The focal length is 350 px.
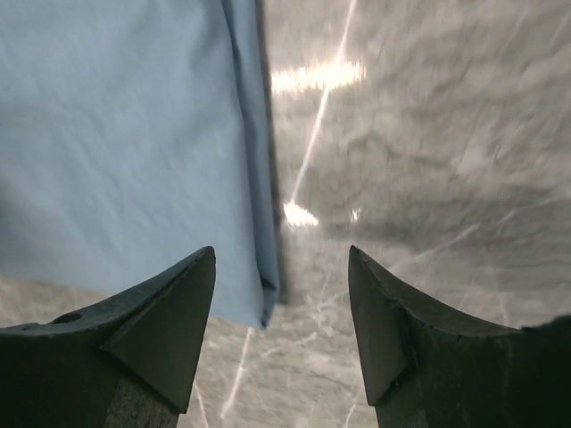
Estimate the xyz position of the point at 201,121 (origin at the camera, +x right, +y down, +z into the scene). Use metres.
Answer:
(-0.045, -0.045, 0.173)

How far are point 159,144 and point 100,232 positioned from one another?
9.0 centimetres

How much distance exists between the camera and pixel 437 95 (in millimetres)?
144

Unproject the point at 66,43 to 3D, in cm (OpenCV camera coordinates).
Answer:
(-12.3, -9.2, 18.9)

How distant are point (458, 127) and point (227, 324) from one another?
0.578 ft

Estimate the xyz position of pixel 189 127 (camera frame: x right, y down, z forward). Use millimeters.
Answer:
(-52, -42, 176)

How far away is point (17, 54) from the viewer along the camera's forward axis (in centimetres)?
20.8

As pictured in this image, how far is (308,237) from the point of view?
0.613ft

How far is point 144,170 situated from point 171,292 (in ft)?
0.434

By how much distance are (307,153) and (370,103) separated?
38 millimetres

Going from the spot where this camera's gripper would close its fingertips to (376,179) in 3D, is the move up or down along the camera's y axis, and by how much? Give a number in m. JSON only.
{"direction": "up", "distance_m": 0.034}

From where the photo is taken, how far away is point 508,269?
6.03 inches

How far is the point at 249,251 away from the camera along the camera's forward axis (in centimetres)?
17.8

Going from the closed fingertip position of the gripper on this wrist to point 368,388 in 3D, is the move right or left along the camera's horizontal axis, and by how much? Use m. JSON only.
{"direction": "right", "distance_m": 0.028}

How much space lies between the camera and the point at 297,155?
0.176m

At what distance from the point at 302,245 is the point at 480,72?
11.3 centimetres

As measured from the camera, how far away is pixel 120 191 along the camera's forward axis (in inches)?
8.76

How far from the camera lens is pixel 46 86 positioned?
0.206 m

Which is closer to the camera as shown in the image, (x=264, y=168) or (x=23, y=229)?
(x=264, y=168)

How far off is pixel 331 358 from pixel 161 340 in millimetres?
138

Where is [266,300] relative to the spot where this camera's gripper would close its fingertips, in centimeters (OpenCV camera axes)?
(-0.9, 3.0, 4.3)

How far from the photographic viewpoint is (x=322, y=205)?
0.178 meters

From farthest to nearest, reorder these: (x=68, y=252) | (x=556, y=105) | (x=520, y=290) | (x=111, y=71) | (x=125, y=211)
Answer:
(x=68, y=252) > (x=125, y=211) > (x=111, y=71) > (x=520, y=290) > (x=556, y=105)

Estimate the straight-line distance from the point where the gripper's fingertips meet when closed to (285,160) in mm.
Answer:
54

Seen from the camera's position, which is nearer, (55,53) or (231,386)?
(55,53)

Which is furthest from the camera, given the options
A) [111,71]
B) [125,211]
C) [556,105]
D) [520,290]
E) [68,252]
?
[68,252]

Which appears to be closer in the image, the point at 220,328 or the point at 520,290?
the point at 520,290
